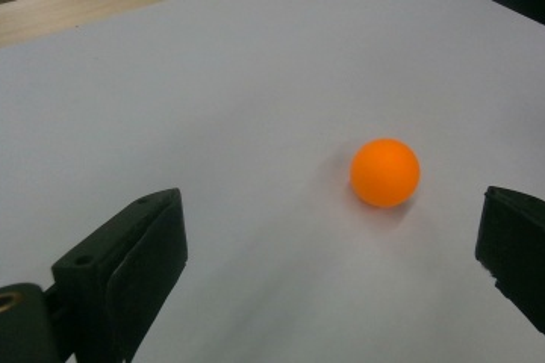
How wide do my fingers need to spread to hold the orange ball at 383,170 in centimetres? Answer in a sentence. I'd say 3.8cm.
